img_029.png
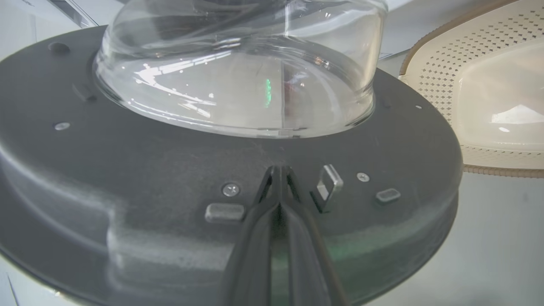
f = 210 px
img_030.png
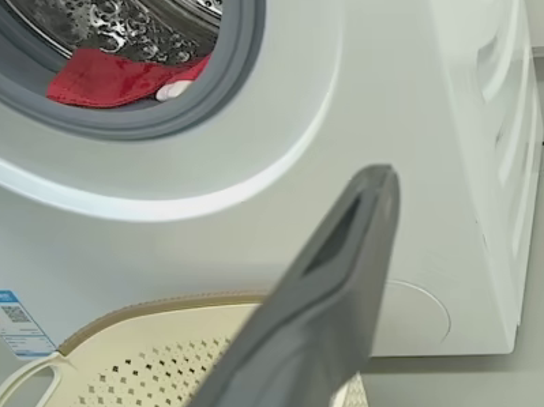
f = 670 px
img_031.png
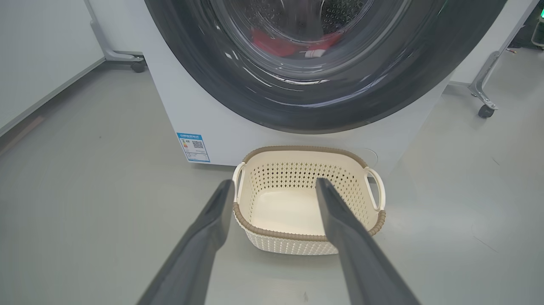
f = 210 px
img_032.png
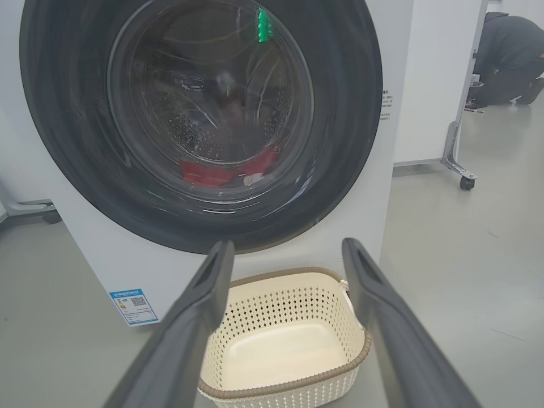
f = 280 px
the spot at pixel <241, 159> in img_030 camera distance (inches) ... 24.8
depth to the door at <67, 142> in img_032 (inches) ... 15.8
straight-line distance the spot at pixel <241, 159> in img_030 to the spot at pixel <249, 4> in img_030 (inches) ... 5.7
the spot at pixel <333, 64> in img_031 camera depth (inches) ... 15.3
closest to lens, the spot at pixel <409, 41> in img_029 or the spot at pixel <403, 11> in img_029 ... spot at pixel <403, 11> in img_029
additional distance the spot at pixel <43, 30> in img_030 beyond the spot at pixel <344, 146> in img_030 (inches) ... 5.9
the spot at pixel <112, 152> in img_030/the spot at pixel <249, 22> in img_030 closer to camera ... spot at pixel <249, 22> in img_030
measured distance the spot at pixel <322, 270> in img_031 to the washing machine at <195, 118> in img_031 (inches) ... 17.7
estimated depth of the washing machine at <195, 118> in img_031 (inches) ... 19.5
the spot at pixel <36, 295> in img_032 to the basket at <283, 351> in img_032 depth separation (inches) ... 8.8
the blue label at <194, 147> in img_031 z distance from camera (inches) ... 22.3
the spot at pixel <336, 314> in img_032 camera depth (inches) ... 22.0
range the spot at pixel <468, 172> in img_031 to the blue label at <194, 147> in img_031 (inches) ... 34.3
